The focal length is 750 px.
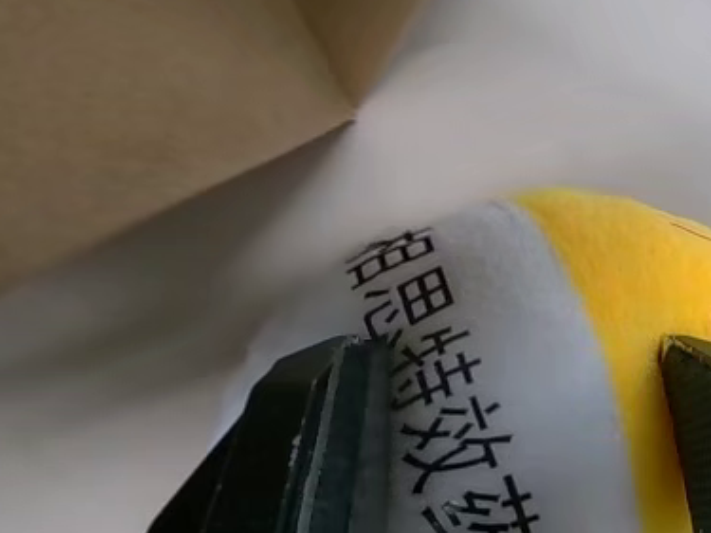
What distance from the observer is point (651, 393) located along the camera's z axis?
0.307 ft

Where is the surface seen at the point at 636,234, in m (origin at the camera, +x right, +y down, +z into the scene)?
(0.042, -0.005, 0.109)

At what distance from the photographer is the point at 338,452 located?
71 mm

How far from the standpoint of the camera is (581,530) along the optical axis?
8.5 centimetres

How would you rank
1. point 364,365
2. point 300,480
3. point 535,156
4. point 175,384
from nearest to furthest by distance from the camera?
point 300,480
point 364,365
point 175,384
point 535,156

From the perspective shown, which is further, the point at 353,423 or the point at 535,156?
the point at 535,156

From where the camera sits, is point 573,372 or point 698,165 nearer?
point 573,372

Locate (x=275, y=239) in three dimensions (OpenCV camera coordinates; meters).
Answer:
(-0.013, -0.004, 0.133)

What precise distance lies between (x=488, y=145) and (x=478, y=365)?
7.7 centimetres

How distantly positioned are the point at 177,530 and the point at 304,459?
0.012 meters

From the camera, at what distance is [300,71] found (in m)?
0.157

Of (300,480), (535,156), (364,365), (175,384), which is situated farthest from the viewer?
(535,156)

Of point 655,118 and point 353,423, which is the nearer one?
point 353,423

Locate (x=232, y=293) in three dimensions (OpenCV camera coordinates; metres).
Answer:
(-0.020, 0.005, 0.125)

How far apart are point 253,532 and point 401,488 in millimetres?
33

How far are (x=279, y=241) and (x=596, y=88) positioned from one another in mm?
90

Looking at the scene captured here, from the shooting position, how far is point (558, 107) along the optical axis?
16.9cm

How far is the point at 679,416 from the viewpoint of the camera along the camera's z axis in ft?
0.296

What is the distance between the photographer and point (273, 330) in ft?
0.392

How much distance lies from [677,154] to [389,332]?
0.103m

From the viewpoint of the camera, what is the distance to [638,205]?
11.9 cm

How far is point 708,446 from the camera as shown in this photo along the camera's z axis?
0.081m
